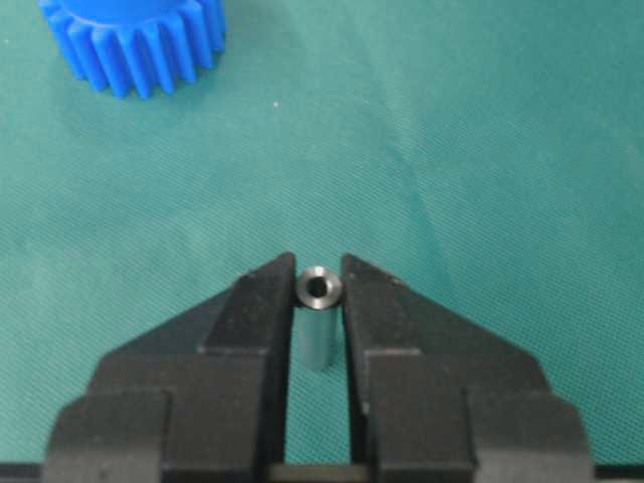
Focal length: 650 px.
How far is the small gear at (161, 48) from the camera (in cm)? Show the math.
True span ≈ 5.9 cm
Edges: (60, 48), (222, 48)
Span in the image = 222 − 60 = 162 px
Depth = focal length × true span ÷ span in the image = 650 × 5.9 ÷ 162 = 23.7 cm
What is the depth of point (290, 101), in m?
0.247
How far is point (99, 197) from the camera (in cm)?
22.7
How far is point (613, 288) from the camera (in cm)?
21.0
